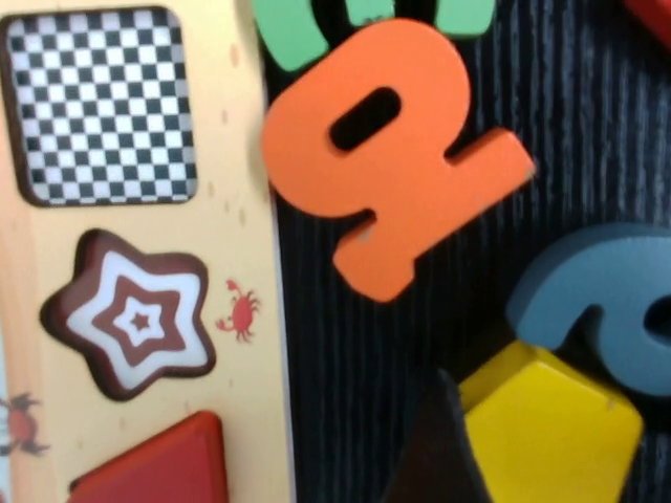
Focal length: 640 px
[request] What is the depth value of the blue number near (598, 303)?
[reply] 10.9 centimeters
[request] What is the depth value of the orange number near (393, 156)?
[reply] 10.8 centimeters
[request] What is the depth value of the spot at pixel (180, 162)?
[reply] 11.7 centimeters
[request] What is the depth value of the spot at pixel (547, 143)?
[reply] 11.2 centimeters
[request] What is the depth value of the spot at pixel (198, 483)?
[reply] 12.5 centimeters
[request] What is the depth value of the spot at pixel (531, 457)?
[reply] 11.5 centimeters
